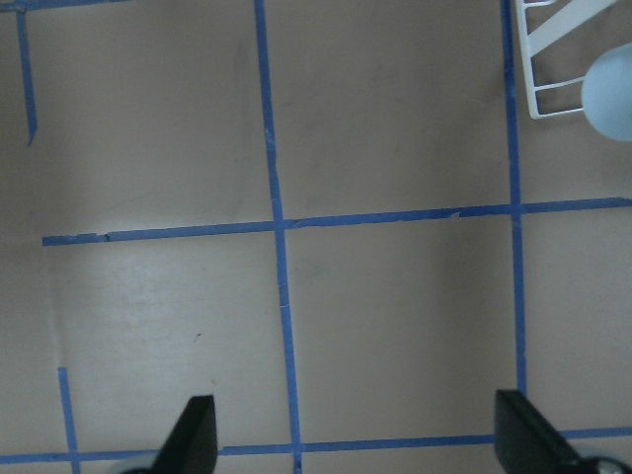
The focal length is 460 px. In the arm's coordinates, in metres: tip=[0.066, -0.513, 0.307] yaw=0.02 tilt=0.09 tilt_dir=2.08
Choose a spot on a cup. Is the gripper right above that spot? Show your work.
Cup: pixel (608, 94)
Where the gripper would land: (344, 284)
Offset right in the picture ≈ 0.215 m
Offset up in the picture ≈ 0.162 m
Picture right, in the arm's axes = (cos(yaw), sin(yaw)) = (cos(0.02), sin(0.02)) = (1.000, 0.020)
Picture up, in the arm's axes = (-sin(yaw), cos(yaw)) = (-0.020, 1.000)
Move = offset right × picture right + offset up × picture up = 0.215 × (1.000, 0.020) + 0.162 × (-0.020, 1.000) = (0.212, 0.166) m
Goal = tip + move = (0.066, -0.513) + (0.212, 0.166) = (0.278, -0.347) m
Length of the move = √(0.212² + 0.166²) = 0.269 m
Lined up (within 0.02 m)? 0.269 ≥ 0.02, so no
